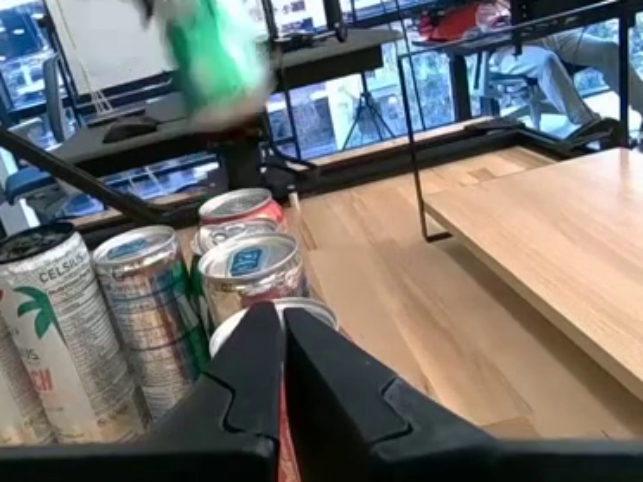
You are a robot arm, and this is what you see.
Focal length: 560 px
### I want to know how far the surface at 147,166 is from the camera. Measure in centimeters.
114.6

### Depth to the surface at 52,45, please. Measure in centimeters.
326.0

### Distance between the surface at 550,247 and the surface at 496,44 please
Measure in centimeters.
217.0

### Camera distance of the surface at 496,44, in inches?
93.2

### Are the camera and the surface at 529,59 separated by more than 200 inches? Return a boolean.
False

